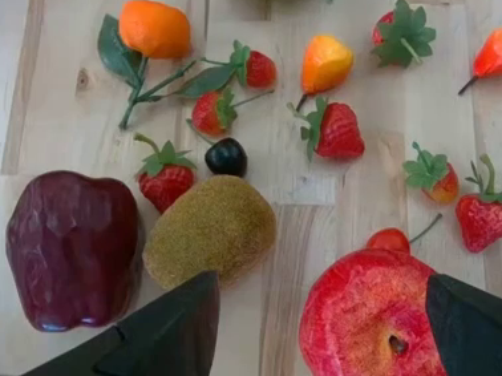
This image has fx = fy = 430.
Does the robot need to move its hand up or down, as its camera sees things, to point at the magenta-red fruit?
Down
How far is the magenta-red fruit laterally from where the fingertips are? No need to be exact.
Right by 3 cm
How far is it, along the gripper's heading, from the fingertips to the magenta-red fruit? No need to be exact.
6 cm
